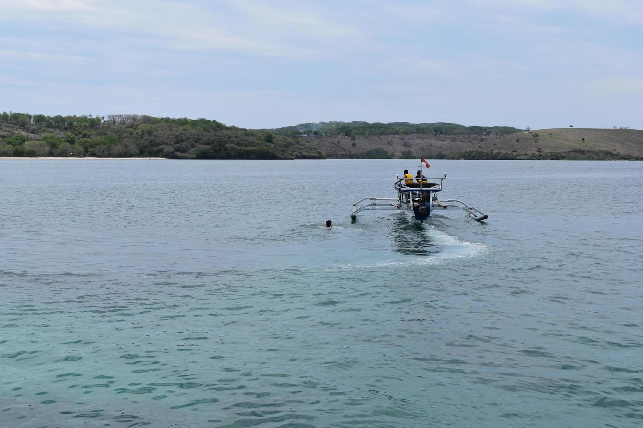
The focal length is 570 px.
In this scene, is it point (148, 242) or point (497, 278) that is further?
point (148, 242)

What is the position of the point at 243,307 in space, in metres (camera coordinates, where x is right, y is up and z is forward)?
(-2.47, -2.99, 18.14)

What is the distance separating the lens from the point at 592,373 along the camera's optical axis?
42.3 feet

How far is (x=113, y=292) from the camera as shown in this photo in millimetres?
19797

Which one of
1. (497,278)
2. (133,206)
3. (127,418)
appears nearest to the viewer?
(127,418)

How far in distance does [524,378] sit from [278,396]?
542cm

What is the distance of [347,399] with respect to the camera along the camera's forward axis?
11.6m

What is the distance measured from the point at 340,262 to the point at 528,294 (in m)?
8.76

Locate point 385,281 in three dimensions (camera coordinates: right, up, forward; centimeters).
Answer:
(248, -261, 2219)

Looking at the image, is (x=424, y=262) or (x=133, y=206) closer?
(x=424, y=262)

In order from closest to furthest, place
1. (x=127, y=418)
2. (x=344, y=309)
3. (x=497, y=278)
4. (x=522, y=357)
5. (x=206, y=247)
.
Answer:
(x=127, y=418), (x=522, y=357), (x=344, y=309), (x=497, y=278), (x=206, y=247)

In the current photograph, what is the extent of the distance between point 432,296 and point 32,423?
1310cm

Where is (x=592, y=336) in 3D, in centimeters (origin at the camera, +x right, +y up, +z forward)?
(730, -330, 1533)

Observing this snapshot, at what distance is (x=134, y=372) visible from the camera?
12.8 meters

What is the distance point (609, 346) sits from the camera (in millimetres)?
14594

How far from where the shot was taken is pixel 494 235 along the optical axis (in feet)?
118

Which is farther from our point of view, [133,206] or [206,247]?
[133,206]

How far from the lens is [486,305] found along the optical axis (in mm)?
18547

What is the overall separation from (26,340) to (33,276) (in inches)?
323

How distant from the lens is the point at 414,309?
18125 millimetres

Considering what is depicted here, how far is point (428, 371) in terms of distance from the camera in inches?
513

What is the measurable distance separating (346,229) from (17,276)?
21.1 meters

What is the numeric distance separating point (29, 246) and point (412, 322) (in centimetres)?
2177
